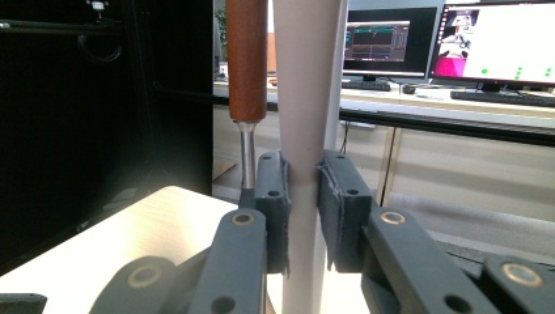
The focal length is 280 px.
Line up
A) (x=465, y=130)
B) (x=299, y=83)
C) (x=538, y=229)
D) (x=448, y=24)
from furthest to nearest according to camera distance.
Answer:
(x=538, y=229), (x=448, y=24), (x=465, y=130), (x=299, y=83)

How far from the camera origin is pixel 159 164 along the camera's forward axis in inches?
59.37

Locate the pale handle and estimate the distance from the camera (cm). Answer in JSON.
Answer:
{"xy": [304, 131], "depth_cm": 9.0}

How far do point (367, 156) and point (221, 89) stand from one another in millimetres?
821

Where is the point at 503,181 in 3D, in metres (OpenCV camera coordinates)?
(0.991, 0.105, 1.228)

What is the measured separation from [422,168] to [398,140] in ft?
0.573

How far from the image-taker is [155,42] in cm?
131.8

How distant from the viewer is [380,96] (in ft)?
4.387

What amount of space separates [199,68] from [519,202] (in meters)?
1.531

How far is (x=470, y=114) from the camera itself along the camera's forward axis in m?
1.141

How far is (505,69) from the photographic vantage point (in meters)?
1.303

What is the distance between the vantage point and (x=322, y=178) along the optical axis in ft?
0.312

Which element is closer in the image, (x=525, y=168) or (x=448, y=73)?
(x=525, y=168)

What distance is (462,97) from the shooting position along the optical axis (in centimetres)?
130.3

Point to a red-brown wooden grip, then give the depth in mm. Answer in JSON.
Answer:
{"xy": [246, 59], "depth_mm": 158}

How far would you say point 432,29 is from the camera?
1389 millimetres

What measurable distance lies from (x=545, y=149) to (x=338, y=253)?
4.908 ft

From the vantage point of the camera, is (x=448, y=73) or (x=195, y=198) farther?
(x=448, y=73)

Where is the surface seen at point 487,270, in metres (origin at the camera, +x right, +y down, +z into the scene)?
(0.042, 0.022, 0.056)
